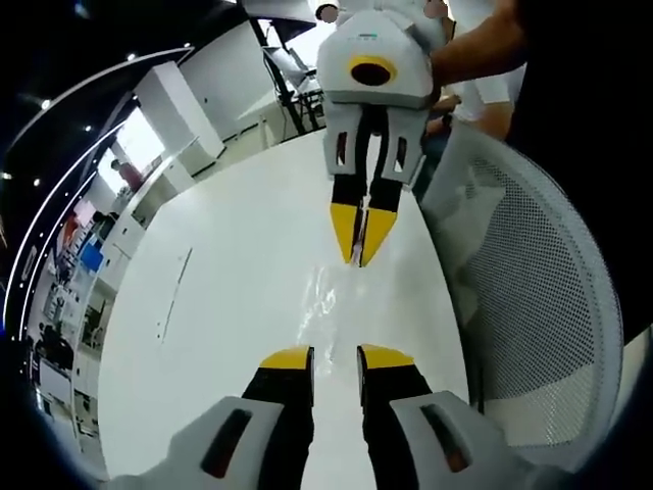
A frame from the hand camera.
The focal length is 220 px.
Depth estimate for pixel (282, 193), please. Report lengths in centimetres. 52.0cm
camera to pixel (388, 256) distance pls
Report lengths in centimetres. 31.9cm
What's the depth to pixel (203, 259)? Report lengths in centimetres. 47.1cm
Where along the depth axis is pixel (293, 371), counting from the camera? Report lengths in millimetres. 77mm
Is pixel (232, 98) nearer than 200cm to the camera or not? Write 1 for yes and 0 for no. 0
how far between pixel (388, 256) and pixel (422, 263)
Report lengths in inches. 2.1in
